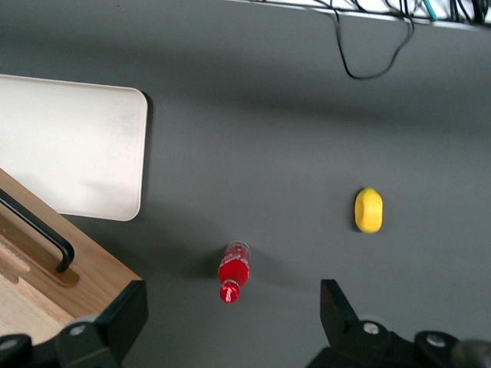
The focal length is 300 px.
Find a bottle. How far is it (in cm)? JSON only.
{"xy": [234, 266], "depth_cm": 49.0}
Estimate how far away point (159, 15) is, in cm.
57.3
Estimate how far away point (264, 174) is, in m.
0.598
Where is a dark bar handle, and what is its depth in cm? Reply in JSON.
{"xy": [67, 251], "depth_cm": 34.0}
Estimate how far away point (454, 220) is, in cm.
59.5
